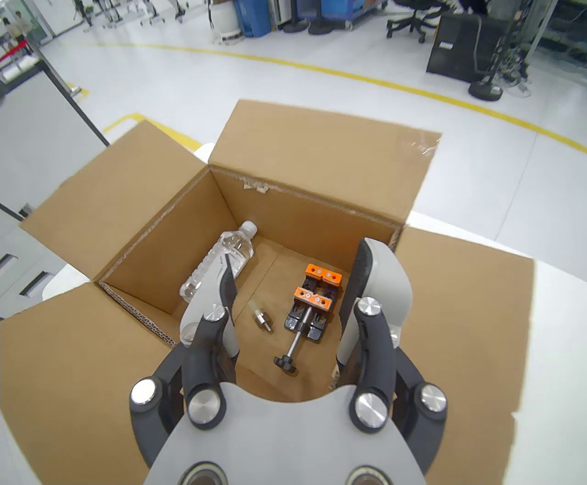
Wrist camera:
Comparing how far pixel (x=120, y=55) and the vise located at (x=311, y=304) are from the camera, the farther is pixel (x=120, y=55).
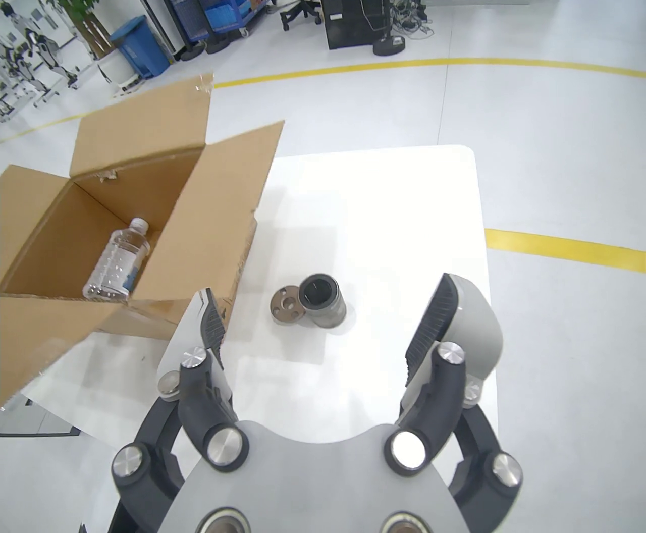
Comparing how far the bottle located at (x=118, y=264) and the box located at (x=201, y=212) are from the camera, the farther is the bottle.
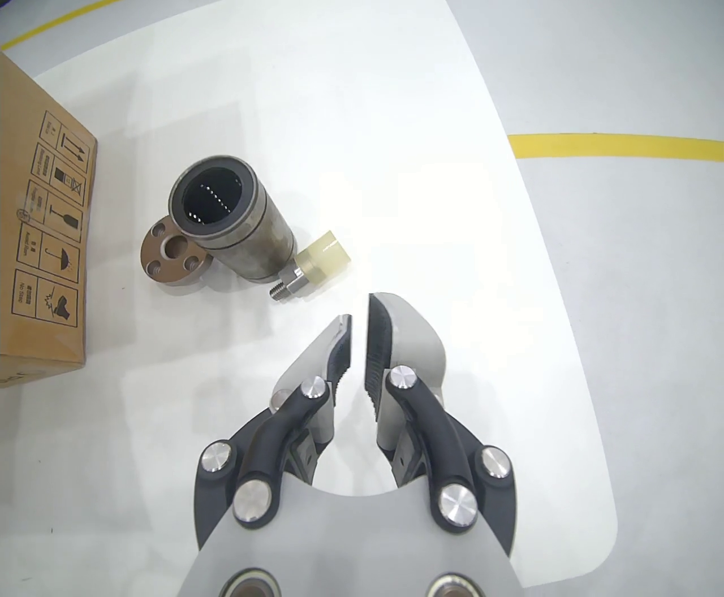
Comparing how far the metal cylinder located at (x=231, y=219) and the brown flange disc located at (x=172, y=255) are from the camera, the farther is the brown flange disc.
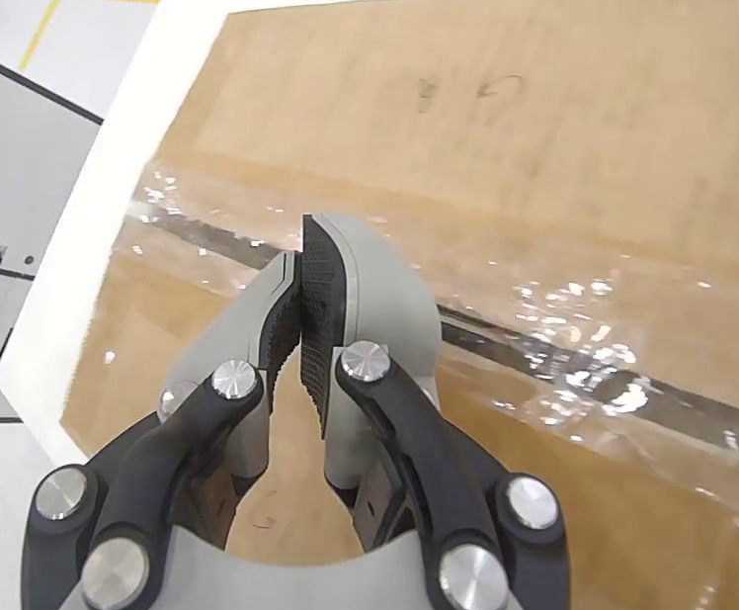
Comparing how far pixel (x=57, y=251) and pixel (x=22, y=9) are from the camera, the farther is pixel (x=22, y=9).
